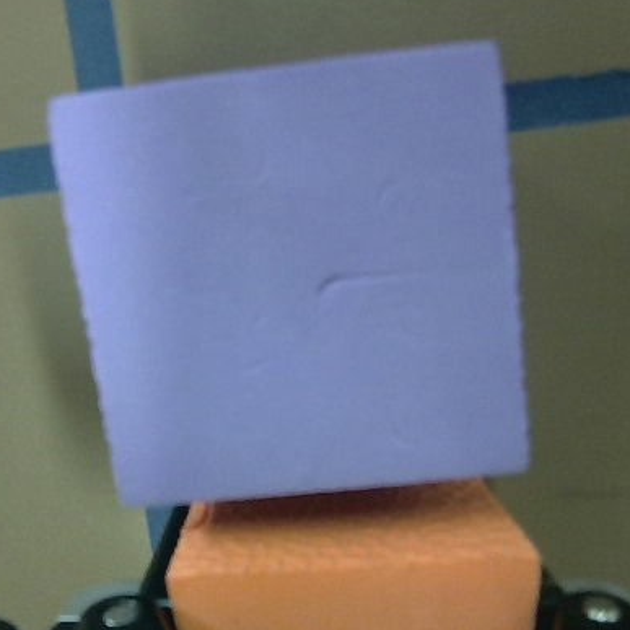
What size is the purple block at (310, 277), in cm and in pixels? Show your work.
Physical size ~ 6.0 cm
Opposite edges: (81, 303), (515, 255)
Size in pixels = sqrt((515 - 81)**2 + (303 - 255)**2) = 437 px
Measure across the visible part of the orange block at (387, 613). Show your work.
Physical size ~ 5.1 cm
Opposite edges: (175, 613), (534, 613)
Size in pixels = 534 - 175 = 359 px
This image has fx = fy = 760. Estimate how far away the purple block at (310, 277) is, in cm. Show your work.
Depth = focal length * physical size / size in pixels = 760 * 6.0 / 437 = 10.4 cm
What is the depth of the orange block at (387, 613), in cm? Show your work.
Depth = focal length * physical size / size in pixels = 760 * 5.1 / 359 = 10.8 cm
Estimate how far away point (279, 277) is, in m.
0.105
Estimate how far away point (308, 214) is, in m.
0.104
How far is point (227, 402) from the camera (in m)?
0.109
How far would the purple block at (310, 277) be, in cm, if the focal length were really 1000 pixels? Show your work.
Depth = focal length * physical size / size in pixels = 1000 * 6.0 / 437 = 13.7 cm
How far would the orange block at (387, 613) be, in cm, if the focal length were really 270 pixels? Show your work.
Depth = focal length * physical size / size in pixels = 270 * 5.1 / 359 = 3.8 cm
